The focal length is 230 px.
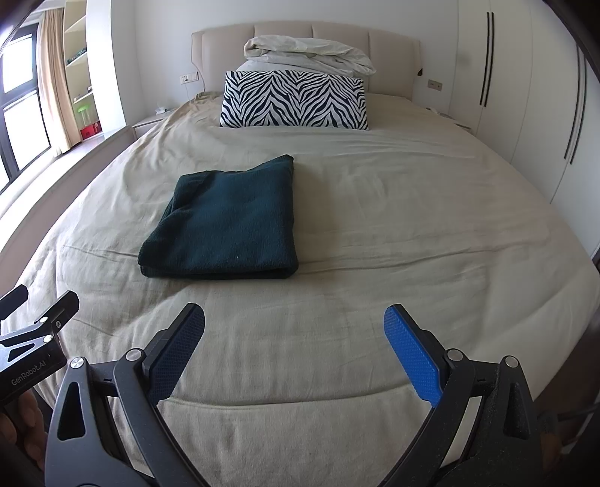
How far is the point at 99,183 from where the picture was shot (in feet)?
1.775

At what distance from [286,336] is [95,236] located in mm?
439

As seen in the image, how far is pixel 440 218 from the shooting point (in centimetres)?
40.4

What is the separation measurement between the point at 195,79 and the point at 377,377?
2.352m

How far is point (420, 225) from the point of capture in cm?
38.9

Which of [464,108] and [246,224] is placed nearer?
[246,224]

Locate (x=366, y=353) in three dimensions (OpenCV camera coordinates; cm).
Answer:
(8.8, 12.9, 23.4)

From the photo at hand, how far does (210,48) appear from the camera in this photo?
132.6cm

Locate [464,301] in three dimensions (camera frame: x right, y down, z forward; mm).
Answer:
(263, 92, 269)

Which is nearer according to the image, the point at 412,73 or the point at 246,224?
the point at 246,224

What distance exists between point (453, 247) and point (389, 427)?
0.320 metres

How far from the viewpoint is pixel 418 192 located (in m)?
0.465

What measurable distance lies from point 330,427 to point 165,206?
47.2 cm

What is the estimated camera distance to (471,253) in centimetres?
33.5

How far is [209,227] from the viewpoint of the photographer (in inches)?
13.58

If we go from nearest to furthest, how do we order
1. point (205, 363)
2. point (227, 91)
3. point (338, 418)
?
point (338, 418) → point (205, 363) → point (227, 91)

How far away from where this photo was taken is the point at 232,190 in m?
0.408

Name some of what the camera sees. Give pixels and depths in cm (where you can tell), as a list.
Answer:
- bundled pale duvet (308, 53): 81.3 cm
- zebra-print pillow (294, 99): 78.7 cm
- padded headboard (221, 45)
